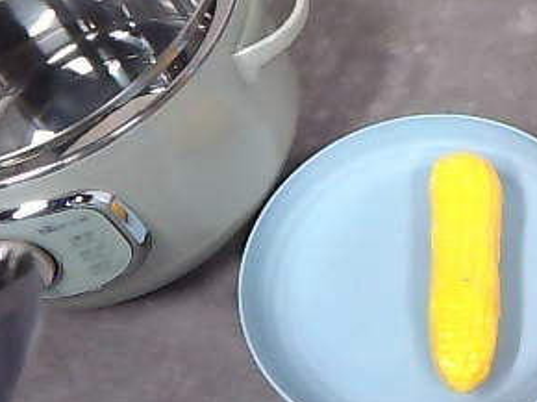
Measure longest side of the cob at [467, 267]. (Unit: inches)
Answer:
Approximately 5.1 inches.
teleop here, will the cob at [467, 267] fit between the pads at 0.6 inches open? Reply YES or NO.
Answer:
NO
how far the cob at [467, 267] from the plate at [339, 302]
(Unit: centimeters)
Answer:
Around 8.0 centimeters.
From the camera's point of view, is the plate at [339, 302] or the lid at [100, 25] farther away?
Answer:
The lid is more distant.
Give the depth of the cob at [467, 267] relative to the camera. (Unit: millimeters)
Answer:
415 millimeters.
